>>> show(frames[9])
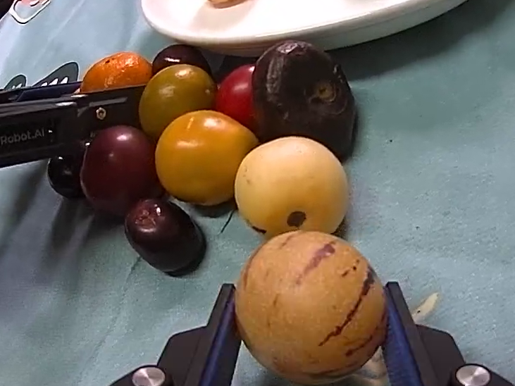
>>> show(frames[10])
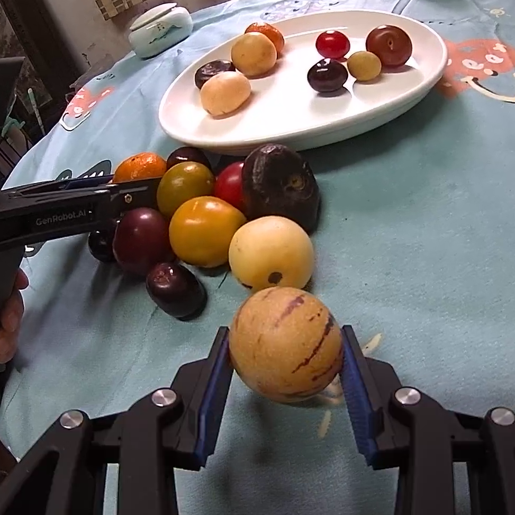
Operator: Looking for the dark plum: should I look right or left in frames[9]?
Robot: left
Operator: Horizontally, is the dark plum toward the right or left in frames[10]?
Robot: left
